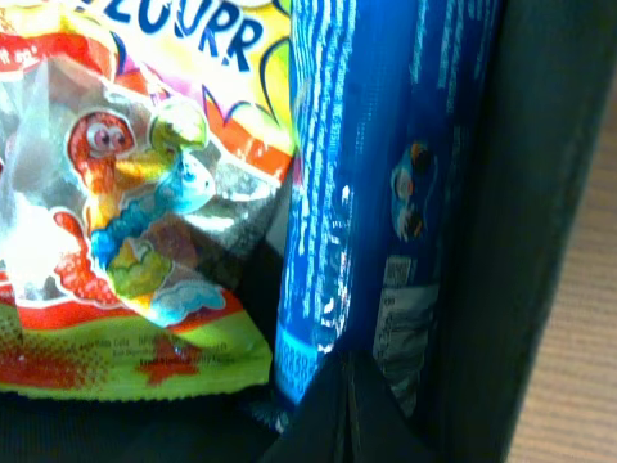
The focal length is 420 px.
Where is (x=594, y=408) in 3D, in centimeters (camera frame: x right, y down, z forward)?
(9.7, 6.0, 13.3)

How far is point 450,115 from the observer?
0.275ft

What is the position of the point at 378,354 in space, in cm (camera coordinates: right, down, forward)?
(1.6, 2.8, 9.4)

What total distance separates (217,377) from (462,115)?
0.093 meters

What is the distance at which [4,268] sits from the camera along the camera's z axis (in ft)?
0.377

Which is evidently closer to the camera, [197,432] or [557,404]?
[197,432]

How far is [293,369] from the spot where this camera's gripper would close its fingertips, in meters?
0.014

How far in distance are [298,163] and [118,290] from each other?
58mm

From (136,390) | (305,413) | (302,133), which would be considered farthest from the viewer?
(136,390)

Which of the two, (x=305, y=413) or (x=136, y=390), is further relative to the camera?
(x=136, y=390)

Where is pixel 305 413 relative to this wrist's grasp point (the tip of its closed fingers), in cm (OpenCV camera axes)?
(-0.8, -0.5, -2.7)

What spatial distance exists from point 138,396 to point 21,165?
6.6 centimetres

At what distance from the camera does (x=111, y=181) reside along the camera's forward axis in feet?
0.358

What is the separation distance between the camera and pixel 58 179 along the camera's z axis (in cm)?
10.6

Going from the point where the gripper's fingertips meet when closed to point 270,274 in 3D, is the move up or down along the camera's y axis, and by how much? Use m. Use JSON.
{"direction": "up", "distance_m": 0.021}

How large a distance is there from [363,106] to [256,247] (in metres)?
0.060

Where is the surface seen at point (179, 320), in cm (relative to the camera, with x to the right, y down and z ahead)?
(-3.5, 2.4, 11.6)

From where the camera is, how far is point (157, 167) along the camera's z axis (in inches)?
4.47

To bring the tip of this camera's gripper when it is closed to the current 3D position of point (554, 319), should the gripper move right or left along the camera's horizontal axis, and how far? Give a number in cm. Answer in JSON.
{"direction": "right", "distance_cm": 7.3}

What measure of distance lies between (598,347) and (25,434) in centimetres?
16.8

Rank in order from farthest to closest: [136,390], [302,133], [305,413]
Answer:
[136,390] → [302,133] → [305,413]

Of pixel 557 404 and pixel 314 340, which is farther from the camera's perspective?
pixel 557 404

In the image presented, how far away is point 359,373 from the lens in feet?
0.264

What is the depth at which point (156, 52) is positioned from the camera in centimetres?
10.3

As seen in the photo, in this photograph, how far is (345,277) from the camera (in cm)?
9.0

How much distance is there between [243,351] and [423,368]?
0.167 feet

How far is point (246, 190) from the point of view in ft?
0.385
